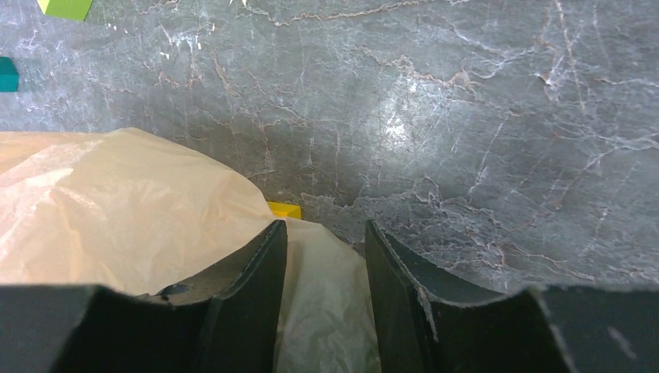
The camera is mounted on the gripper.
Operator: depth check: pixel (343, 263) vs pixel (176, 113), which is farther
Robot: pixel (176, 113)
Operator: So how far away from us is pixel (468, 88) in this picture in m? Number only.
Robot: 0.122
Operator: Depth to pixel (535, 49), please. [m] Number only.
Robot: 0.109
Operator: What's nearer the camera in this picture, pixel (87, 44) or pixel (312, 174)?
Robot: pixel (312, 174)
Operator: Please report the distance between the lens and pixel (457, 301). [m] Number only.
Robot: 0.061
